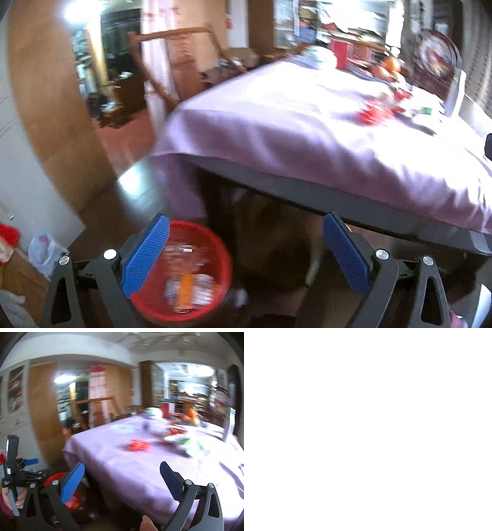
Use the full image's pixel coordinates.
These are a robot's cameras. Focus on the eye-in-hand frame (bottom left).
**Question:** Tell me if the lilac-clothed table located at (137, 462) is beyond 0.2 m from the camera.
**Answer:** yep

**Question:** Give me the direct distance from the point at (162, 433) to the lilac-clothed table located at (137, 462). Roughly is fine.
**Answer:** 0.3 m

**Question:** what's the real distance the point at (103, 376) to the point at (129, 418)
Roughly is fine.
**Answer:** 1.7 m

